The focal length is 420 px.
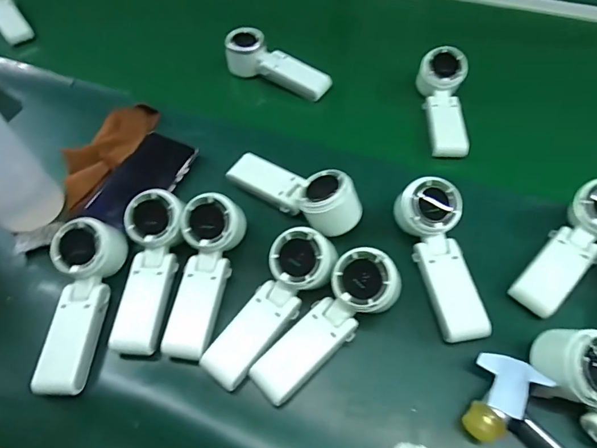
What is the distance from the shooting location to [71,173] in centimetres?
51.9

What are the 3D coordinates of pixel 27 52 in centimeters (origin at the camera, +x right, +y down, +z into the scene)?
(-47.9, -30.3, 73.4)

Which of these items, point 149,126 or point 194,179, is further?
point 149,126

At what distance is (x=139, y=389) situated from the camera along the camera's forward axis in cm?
38.1

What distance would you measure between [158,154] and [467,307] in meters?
0.400

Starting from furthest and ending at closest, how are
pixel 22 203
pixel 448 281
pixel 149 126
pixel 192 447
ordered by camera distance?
pixel 149 126 > pixel 22 203 > pixel 448 281 > pixel 192 447

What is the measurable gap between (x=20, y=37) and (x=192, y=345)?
63.1 cm

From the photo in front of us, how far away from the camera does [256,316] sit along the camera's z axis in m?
0.395

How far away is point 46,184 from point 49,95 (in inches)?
8.28

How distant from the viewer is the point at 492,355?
368 millimetres

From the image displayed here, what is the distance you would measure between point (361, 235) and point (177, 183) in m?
0.227

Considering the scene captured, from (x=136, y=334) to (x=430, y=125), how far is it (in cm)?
42.8

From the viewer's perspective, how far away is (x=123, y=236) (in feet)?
1.437

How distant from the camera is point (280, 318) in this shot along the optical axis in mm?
393

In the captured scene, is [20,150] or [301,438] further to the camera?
[20,150]

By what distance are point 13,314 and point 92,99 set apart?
0.359 m

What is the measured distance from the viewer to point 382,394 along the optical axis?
0.378 m

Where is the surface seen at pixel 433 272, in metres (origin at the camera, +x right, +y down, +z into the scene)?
(0.134, 0.048, 0.413)

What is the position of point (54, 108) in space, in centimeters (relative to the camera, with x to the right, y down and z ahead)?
(-35.9, -17.0, 61.2)

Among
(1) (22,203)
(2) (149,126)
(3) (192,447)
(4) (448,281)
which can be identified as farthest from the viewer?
(2) (149,126)

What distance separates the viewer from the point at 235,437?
1.190 ft

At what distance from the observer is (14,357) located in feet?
1.295
